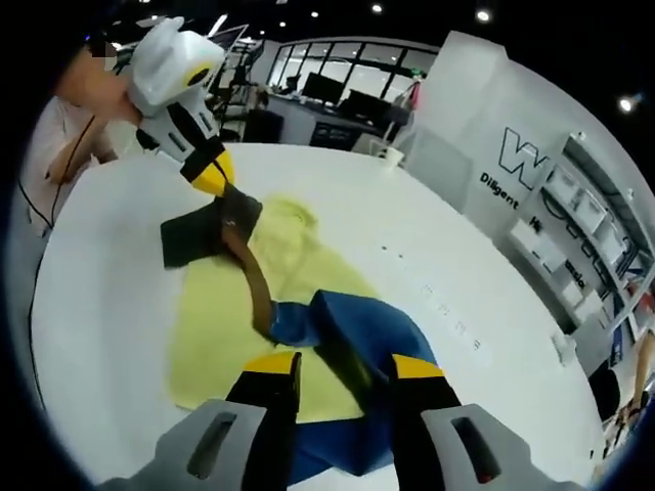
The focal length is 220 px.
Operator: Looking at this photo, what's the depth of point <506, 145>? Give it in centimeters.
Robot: About 158.0 cm
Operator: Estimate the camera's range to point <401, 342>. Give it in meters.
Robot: About 0.181 m
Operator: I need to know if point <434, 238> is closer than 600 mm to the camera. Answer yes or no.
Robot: Yes
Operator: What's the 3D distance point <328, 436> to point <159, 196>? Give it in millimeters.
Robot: About 395 mm
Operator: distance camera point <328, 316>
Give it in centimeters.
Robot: About 17.6 cm
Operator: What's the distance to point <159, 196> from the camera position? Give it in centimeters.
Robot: About 25.2 cm
